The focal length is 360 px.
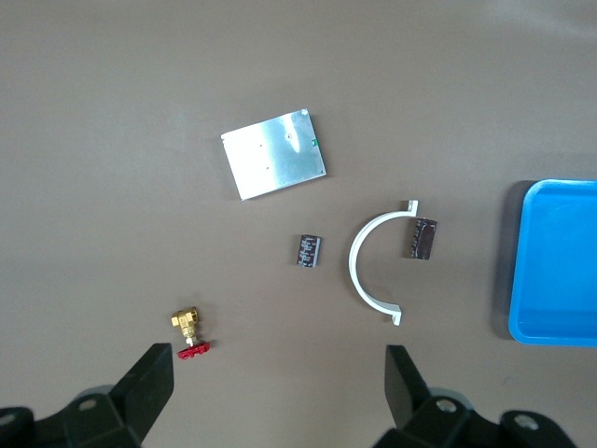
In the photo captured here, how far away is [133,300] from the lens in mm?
590

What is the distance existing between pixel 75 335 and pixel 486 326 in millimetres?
687

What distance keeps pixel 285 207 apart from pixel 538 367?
511mm

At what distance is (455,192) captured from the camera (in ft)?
1.877

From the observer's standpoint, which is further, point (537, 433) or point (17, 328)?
point (17, 328)

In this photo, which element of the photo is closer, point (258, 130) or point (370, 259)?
point (258, 130)

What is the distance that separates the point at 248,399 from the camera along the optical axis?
61.6 centimetres

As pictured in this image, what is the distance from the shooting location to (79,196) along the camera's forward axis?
0.565 m

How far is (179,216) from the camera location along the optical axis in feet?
1.876

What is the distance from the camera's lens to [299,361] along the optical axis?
1.994 ft

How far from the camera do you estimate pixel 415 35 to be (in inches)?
21.25

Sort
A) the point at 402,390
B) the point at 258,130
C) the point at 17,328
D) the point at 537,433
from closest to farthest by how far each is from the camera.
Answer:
the point at 537,433 → the point at 402,390 → the point at 258,130 → the point at 17,328

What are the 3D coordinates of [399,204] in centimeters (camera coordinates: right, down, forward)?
(15.6, -3.7, 57.4)

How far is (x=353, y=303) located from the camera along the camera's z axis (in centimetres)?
59.5

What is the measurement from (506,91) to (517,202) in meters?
0.172

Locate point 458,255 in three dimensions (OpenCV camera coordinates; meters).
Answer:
(0.255, 0.044, 0.586)

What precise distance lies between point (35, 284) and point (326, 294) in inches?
18.62
